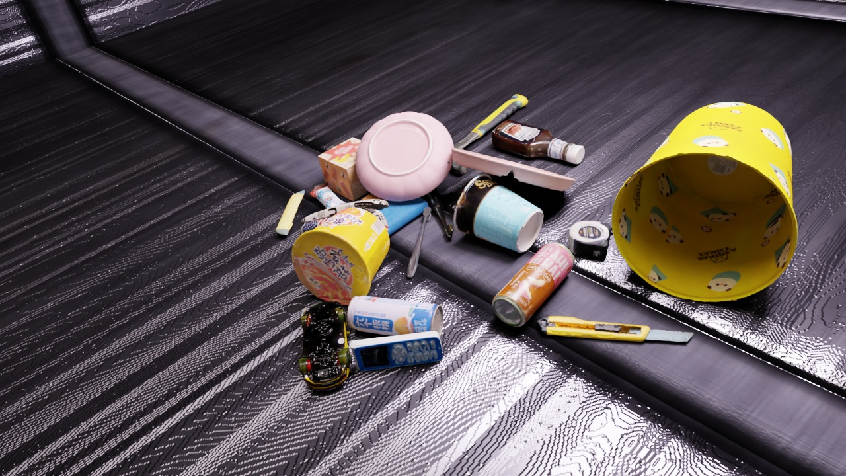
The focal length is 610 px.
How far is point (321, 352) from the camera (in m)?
0.858
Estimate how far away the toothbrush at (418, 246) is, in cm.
106.0
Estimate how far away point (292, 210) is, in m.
1.186
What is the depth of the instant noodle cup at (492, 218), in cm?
101.4
